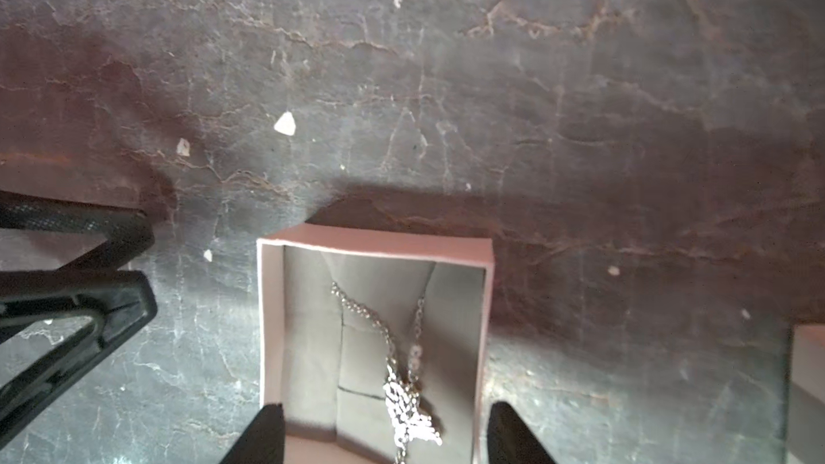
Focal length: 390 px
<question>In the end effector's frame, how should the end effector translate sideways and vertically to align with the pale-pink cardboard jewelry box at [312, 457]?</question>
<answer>Move the gripper 0.9 inches to the left and 1.5 inches down.</answer>
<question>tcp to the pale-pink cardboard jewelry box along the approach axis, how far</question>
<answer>Approximately 0.7 inches.</answer>
